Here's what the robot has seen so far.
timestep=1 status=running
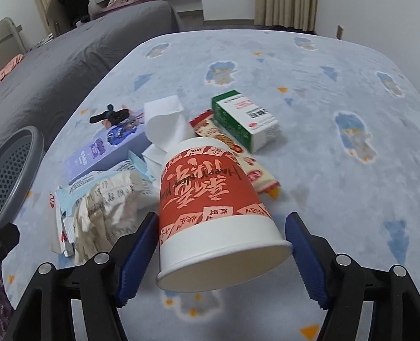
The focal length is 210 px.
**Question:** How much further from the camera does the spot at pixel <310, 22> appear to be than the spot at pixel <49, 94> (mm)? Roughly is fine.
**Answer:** 863

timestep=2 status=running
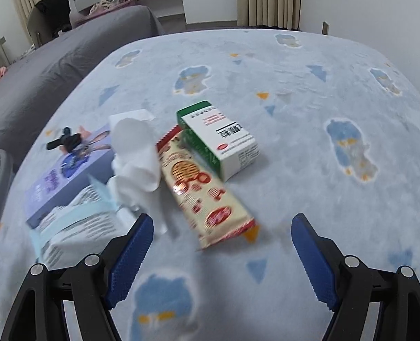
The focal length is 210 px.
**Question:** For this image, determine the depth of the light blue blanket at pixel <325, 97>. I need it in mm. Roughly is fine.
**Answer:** 235

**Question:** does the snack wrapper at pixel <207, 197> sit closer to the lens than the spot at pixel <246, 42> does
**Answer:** yes

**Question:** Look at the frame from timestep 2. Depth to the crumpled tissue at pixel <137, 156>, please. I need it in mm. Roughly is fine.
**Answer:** 161

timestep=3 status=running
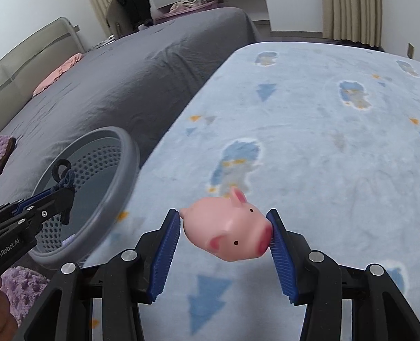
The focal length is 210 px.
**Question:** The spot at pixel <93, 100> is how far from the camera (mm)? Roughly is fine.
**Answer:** 487

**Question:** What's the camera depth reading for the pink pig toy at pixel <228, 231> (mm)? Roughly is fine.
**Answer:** 94

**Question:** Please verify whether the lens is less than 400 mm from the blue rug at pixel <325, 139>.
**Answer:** yes

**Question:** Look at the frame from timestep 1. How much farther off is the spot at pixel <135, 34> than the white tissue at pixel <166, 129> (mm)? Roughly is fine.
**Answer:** 562

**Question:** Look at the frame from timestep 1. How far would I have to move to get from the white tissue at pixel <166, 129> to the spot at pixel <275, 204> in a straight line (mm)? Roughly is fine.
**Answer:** 126

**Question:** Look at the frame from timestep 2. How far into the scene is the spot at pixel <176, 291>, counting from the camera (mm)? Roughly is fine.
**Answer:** 134

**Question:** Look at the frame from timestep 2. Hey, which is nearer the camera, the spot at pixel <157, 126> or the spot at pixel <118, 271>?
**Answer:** spot at pixel <118, 271>

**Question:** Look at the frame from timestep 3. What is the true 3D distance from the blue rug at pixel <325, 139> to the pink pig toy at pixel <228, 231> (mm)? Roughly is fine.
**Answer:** 191

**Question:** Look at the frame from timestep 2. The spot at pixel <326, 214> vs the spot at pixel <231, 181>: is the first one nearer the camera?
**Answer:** yes

